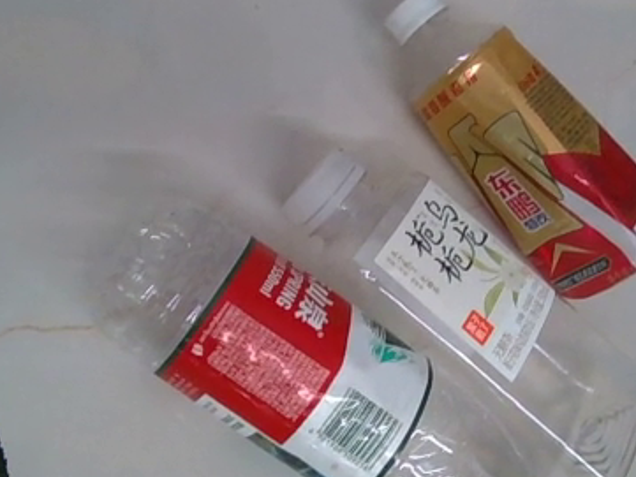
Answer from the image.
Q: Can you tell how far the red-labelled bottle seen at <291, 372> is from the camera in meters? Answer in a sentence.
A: That's 0.255 m.
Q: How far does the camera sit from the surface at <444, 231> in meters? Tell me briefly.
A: Somewhere near 0.309 m.
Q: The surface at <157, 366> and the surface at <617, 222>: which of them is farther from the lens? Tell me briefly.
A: The surface at <617, 222>.
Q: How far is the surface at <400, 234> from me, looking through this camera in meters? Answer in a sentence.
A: It's roughly 0.299 m from the lens.
